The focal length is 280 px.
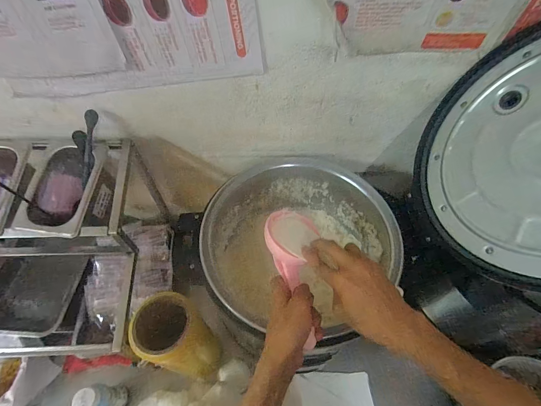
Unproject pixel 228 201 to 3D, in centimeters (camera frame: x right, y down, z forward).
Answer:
(-8.6, -0.3, 57.8)

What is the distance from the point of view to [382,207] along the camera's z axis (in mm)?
532

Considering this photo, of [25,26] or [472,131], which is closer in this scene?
[25,26]

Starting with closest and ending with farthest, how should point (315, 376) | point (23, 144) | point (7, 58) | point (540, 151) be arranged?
point (540, 151)
point (7, 58)
point (23, 144)
point (315, 376)

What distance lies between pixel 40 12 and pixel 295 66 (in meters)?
0.354

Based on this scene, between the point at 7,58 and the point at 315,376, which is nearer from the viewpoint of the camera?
the point at 7,58

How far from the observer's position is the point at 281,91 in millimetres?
501

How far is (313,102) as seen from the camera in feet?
1.705

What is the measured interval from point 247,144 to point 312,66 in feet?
0.694

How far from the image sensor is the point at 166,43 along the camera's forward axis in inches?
16.76

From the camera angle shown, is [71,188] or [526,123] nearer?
[526,123]

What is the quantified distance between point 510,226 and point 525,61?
0.789 ft

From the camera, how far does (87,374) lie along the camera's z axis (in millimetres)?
653

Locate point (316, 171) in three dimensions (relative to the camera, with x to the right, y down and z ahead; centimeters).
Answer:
(9.8, -6.7, 60.1)

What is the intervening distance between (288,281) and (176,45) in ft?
1.284

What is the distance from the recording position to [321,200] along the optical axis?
66.3cm

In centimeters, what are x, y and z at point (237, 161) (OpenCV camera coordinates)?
(-7.6, -9.6, 65.0)

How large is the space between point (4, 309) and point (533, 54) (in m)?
1.179

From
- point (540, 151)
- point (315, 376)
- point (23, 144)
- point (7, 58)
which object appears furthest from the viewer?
point (315, 376)

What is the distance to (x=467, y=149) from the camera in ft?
1.510

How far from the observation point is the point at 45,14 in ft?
1.232

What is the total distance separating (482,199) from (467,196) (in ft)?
0.066

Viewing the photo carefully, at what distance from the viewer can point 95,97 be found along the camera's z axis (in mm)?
498
